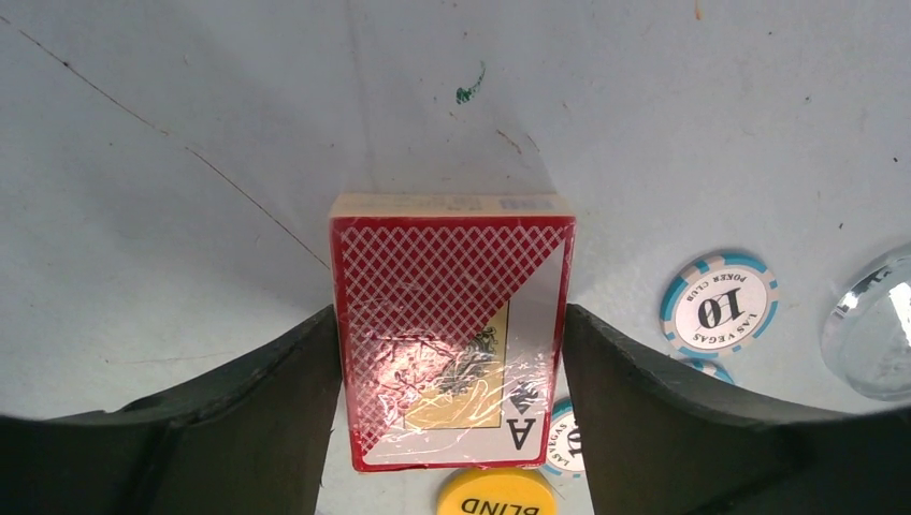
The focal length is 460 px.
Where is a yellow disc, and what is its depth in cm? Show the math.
Location: (497, 490)
Endpoints: (440, 491), (550, 491)
Span in pixels = 550 - 440 = 110 px
Physical span ≈ 4.4 cm
Distance from the camera = focal length × physical span / span in pixels = 460 × 4.4 / 110 = 18.4 cm
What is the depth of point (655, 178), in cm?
13.9
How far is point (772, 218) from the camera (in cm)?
14.7
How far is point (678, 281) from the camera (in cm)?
15.4
